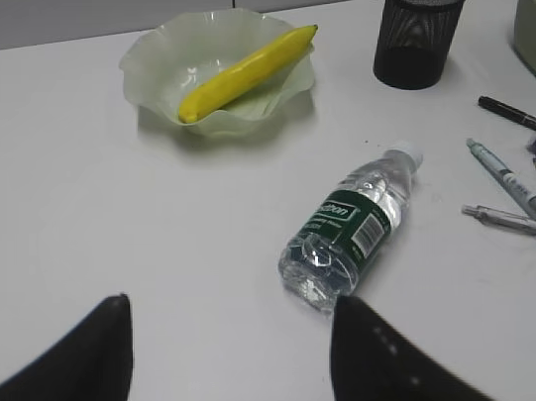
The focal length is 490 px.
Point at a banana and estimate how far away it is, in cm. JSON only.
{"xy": [268, 59], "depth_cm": 53.9}
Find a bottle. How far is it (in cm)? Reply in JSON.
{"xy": [323, 262], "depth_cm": 33.0}
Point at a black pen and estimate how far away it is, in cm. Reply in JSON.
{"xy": [506, 111], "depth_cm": 51.2}
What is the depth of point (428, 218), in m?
0.434
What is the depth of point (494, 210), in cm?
42.8
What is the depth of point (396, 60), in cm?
55.1
